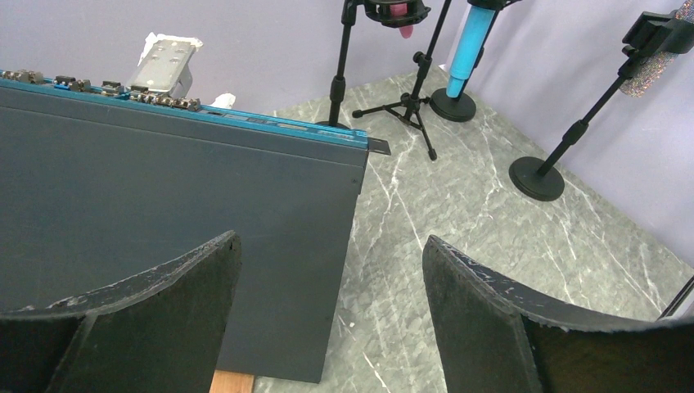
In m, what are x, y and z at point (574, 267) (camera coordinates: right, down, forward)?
(0.390, 0.117, 0.597)

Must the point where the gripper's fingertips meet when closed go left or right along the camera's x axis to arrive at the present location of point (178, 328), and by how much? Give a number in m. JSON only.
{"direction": "left", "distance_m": 0.038}

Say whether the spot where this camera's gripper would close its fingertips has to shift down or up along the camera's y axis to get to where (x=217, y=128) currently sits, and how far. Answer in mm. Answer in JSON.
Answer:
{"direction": "up", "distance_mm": 74}

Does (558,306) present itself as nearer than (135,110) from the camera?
Yes

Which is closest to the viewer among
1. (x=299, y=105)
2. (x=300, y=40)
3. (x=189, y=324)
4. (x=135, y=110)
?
(x=189, y=324)

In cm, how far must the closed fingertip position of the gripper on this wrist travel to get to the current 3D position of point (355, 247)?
41.8

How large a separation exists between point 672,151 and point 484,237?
14.88 inches

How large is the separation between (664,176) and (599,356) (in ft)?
2.693

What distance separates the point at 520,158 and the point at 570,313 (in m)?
0.742

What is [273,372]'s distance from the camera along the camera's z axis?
0.406m

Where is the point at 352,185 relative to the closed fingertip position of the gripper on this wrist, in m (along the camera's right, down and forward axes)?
(0.011, -0.029, 0.153)

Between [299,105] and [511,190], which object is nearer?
[511,190]

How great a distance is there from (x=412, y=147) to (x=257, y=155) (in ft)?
1.591

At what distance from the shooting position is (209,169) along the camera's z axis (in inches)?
11.82

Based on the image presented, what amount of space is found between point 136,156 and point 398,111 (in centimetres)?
60.2

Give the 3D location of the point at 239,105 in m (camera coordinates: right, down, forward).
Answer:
(-0.206, -0.180, 0.679)

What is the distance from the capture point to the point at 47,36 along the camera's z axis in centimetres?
44.0

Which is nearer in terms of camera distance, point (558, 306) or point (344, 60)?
point (558, 306)

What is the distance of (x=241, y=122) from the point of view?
28.4 cm

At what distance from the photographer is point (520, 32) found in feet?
2.528

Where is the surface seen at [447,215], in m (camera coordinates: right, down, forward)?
(0.180, 0.030, 0.628)

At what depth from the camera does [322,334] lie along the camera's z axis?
37.7 centimetres

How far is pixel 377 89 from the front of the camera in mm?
832

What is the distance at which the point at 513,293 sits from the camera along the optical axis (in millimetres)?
85

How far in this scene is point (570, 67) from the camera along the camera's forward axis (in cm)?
71.1

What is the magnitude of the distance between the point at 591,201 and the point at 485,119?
27.8 cm

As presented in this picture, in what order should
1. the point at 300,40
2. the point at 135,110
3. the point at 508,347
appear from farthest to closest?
the point at 300,40
the point at 135,110
the point at 508,347
